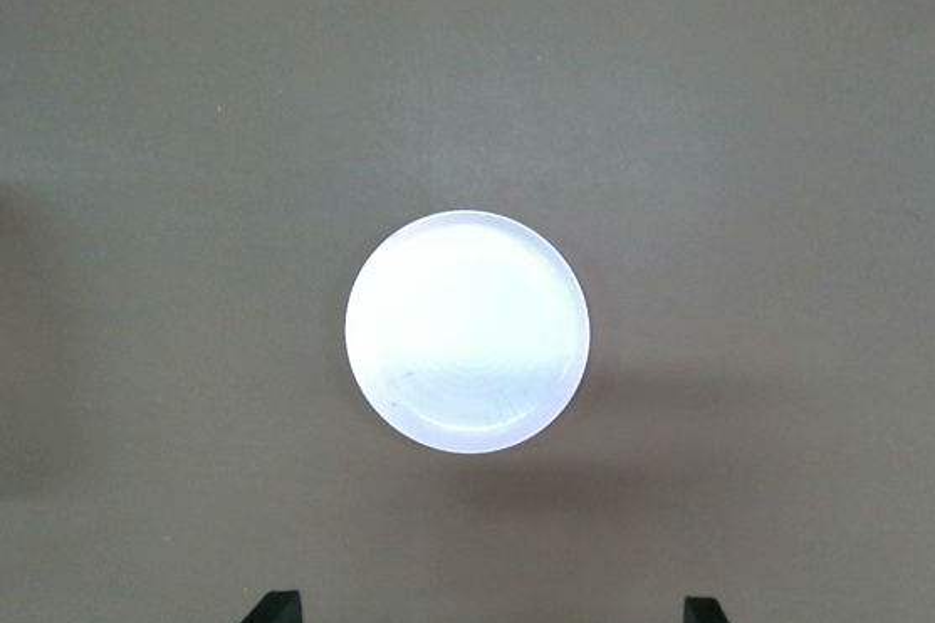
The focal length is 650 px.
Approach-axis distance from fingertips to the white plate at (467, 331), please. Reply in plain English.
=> Along the tool axis, the white plate at (467, 331) sits beyond the tool tip by 35.1 cm.
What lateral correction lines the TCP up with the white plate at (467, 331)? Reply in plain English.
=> The sideways correction needed to align the end effector with the white plate at (467, 331) is 4.3 cm to the left.
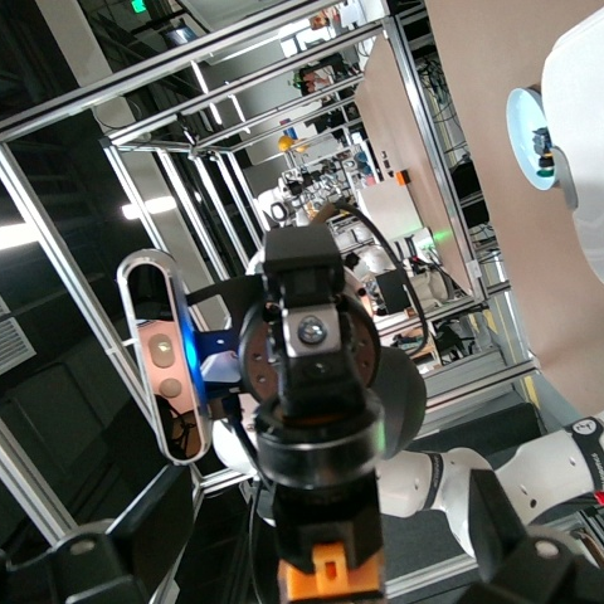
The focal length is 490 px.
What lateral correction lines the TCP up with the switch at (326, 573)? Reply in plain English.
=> The sideways correction needed to align the end effector with the switch at (326, 573) is 0.4 cm to the left.
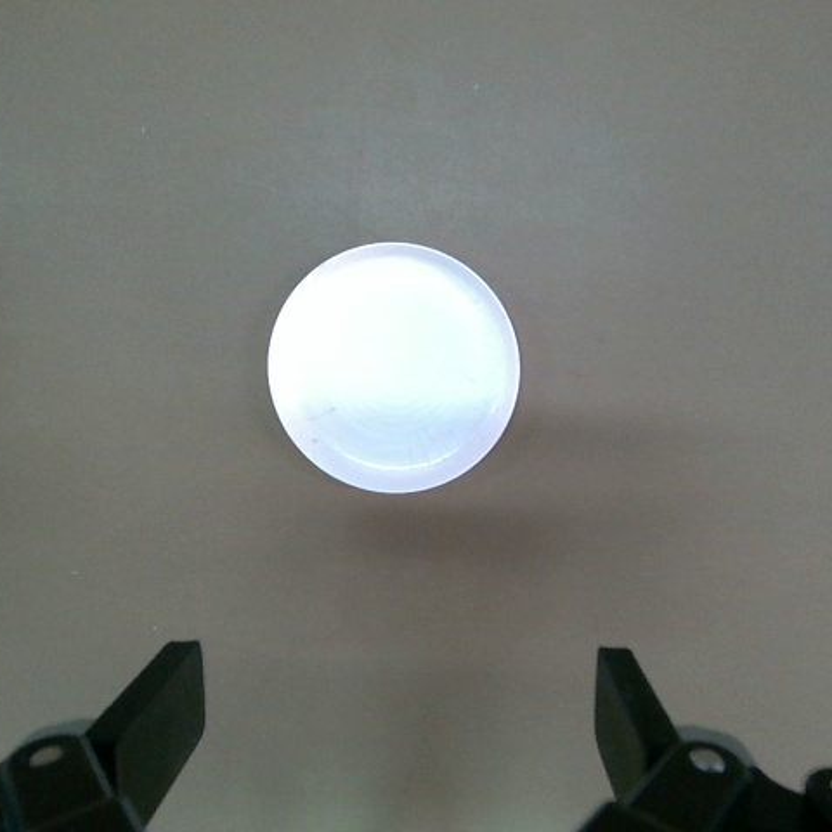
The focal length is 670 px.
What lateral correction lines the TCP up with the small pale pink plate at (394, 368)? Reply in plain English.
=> The sideways correction needed to align the end effector with the small pale pink plate at (394, 368) is 2.8 cm to the left.
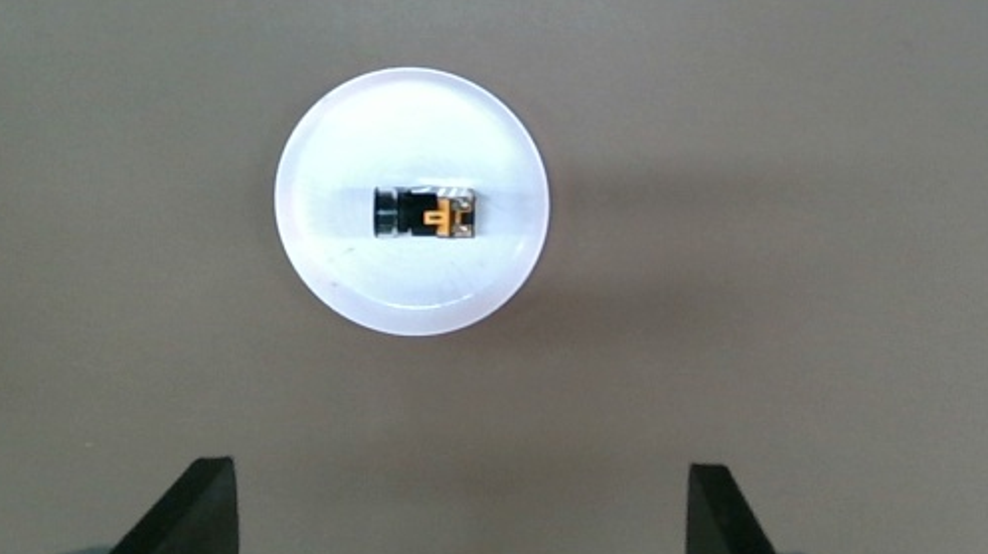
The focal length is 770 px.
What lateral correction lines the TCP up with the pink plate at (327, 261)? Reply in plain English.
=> The sideways correction needed to align the end effector with the pink plate at (327, 261) is 12.1 cm to the left.
